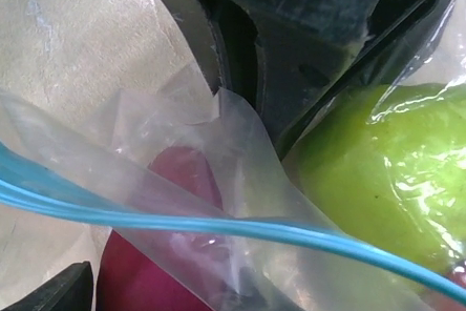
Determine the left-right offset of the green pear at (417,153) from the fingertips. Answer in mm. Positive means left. -77
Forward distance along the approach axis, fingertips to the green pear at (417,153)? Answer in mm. 19
